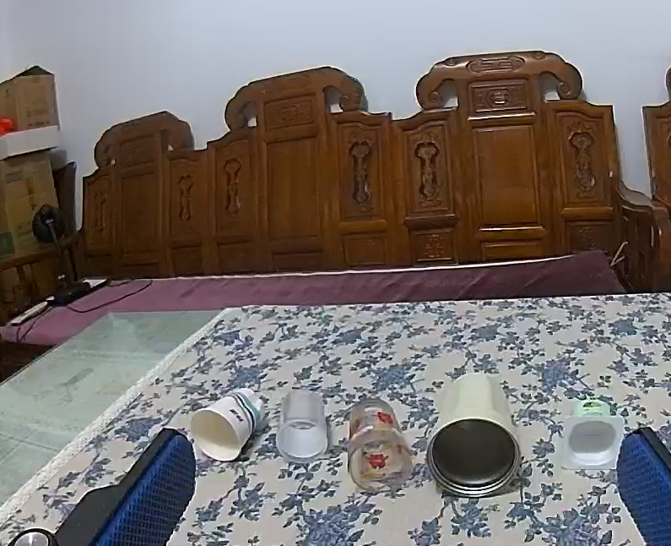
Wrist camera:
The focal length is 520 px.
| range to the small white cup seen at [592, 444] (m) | 0.46 |
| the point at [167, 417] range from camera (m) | 0.71 |
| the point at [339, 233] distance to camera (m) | 1.72 |
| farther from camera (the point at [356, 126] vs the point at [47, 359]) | point at [356, 126] |
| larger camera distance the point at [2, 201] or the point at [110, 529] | point at [2, 201] |
